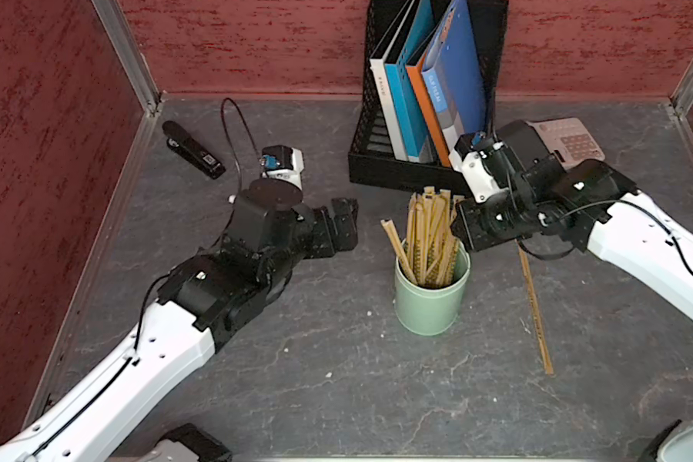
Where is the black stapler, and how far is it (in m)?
(177, 135), 1.112 m
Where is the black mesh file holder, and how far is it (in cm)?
(372, 154), 115.4 cm
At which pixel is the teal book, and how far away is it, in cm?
(421, 28), 92.5 cm
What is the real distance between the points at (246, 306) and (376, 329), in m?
0.41
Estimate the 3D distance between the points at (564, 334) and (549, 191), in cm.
44.6
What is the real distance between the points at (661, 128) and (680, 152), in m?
0.06
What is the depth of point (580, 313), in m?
0.93
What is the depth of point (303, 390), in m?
0.85
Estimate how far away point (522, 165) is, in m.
0.60
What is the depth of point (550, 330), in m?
0.90
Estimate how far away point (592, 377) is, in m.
0.86
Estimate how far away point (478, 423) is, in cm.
81.6
